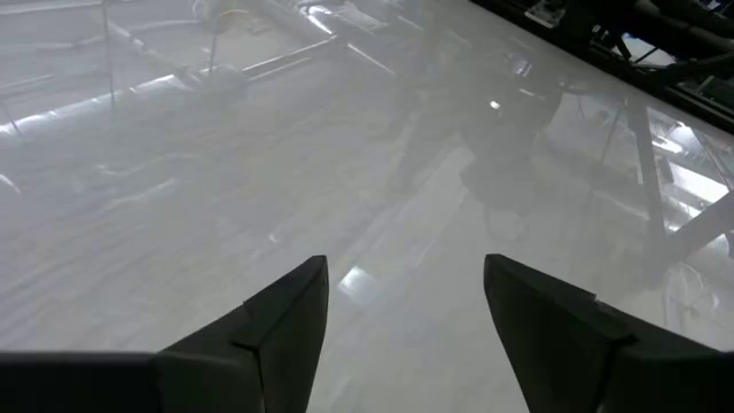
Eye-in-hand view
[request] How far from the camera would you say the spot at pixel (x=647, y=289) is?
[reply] 24.5 cm
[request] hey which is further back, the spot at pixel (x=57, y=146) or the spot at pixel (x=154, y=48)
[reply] The spot at pixel (x=154, y=48)
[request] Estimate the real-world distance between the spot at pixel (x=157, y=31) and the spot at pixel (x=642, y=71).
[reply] 64.5 cm
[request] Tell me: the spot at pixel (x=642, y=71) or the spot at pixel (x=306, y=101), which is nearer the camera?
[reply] The spot at pixel (x=306, y=101)
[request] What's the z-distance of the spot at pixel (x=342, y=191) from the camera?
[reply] 22.2 cm
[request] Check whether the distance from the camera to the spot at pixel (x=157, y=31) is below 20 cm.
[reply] Nope
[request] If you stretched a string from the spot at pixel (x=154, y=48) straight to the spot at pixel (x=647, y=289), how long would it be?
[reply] 37.9 cm
